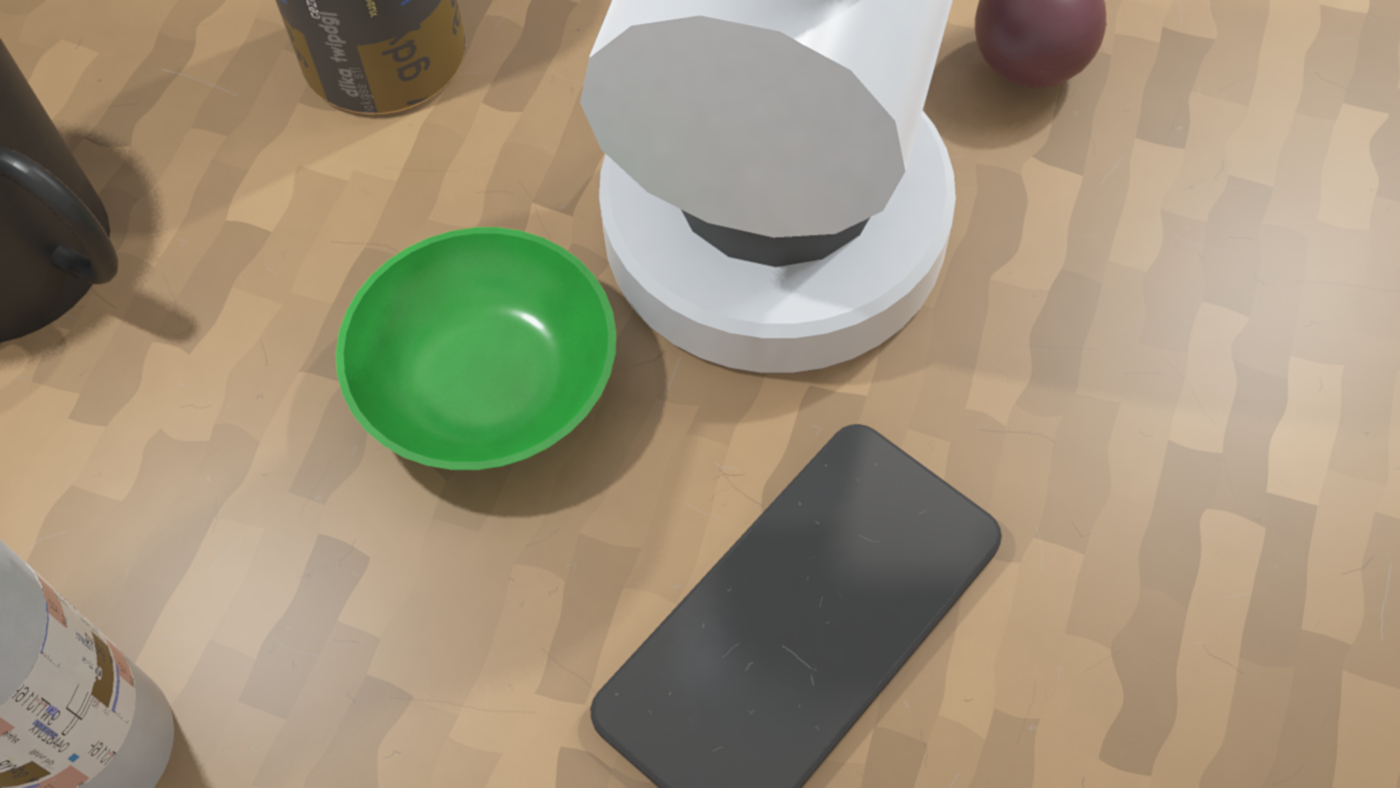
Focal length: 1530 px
1. Quick sanity check: the spot at pixel [187, 459] more than 400mm out from the camera?
Yes.
2. How far away does the mug at [29, 229] sit from the point where this was shot in millimeters? Leave out the unit.
582
3. Compute the depth of the phone at [798, 622] in camera coordinates. Use millimeters. Leave out the unit.
549
